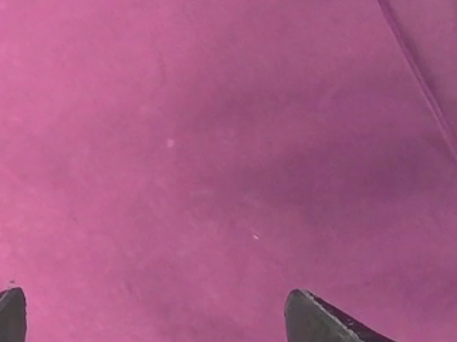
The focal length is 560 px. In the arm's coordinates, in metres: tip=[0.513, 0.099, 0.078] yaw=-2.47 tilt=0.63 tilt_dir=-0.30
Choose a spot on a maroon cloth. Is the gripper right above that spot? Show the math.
Maroon cloth: at (163, 108)
Going straight down, the gripper lands at: (220, 229)
Gap right in the picture ~ -0.020 m
Gap up in the picture ~ 0.042 m
Picture right, in the arm's axes = (cos(yaw), sin(yaw)) = (cos(-2.47), sin(-2.47)) = (-0.783, -0.622)
Picture up, in the arm's axes = (-sin(yaw), cos(yaw)) = (0.622, -0.783)
Move = gap right * picture right + gap up * picture up = -0.020 * (-0.783, -0.622) + 0.042 * (0.622, -0.783) = (0.042, -0.020) m
New position = tip + move = (0.513, 0.099) + (0.042, -0.020) = (0.555, 0.079) m
Distance to move = sqrt(0.042**2 + (-0.020)**2) = 0.047 m
Lined up (within 0.02 m)? 0.047 >= 0.02, so no
